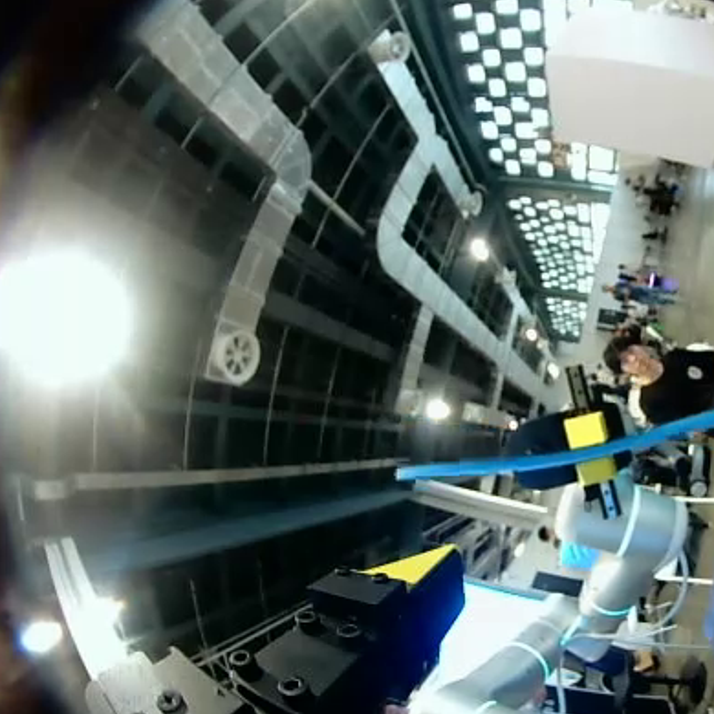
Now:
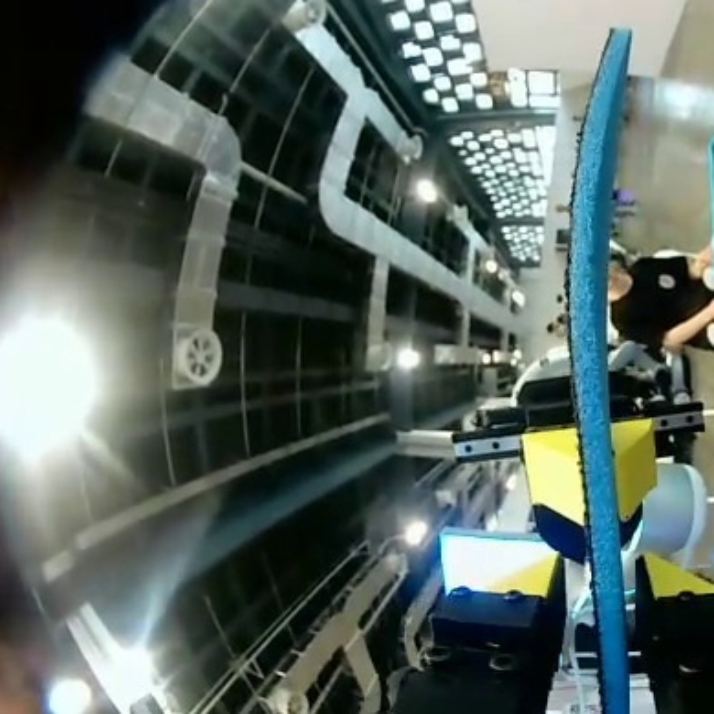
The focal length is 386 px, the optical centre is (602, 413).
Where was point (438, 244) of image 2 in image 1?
[483, 303]
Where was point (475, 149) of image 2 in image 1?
[531, 215]
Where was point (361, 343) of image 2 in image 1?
[394, 385]
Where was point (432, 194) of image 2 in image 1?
[485, 254]
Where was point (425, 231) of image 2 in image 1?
[472, 288]
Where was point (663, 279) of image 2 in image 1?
[692, 370]
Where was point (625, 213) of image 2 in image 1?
[666, 300]
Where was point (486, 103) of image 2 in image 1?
[547, 171]
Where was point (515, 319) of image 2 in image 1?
[547, 390]
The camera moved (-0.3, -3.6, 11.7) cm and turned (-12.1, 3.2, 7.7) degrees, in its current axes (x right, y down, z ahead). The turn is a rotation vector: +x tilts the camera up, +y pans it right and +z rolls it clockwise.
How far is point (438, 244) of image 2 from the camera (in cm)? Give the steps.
In image 1: (483, 303)
Lens distortion: too large to triangulate
Estimated depth ≈ 685.6 cm
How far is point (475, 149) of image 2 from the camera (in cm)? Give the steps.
In image 1: (531, 215)
Lens distortion: too large to triangulate
Estimated depth ≈ 623.7 cm
